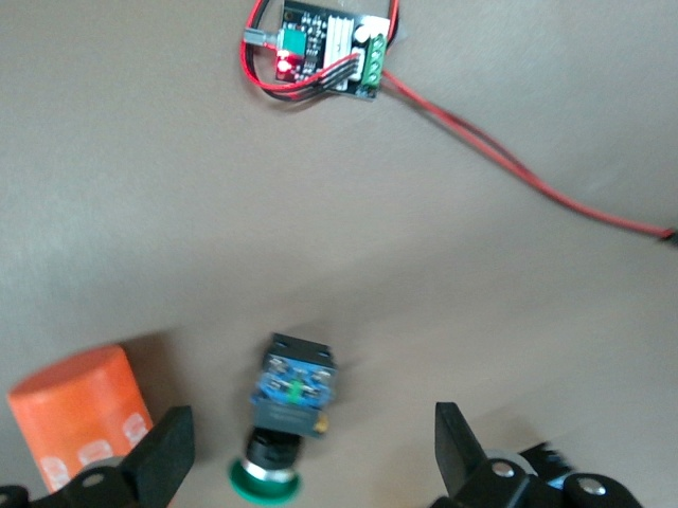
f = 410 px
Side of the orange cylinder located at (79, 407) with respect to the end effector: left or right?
Looks like left.
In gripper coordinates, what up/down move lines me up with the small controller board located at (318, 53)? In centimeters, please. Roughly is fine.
Move 15 cm up.
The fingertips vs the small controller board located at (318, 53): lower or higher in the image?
The fingertips are lower in the image.
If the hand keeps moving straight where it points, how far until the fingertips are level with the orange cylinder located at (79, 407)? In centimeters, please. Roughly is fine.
About 1 cm along the axis.
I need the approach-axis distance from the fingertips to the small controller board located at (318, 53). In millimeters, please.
Approx. 35 mm.
